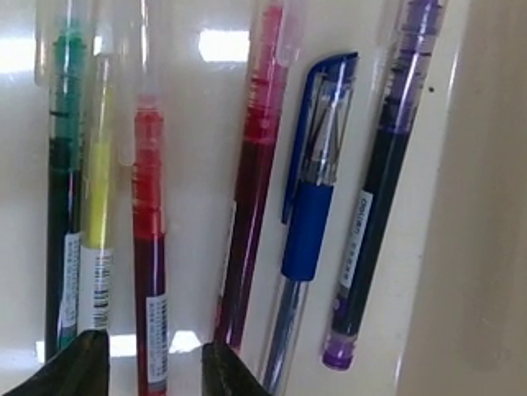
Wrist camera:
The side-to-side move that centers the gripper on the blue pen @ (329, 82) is 47 millimeters right.
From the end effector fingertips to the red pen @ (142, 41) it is 83 millimeters.
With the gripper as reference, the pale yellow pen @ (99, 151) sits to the left.
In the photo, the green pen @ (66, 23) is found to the left of the gripper.
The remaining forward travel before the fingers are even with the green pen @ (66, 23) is 78 millimeters.
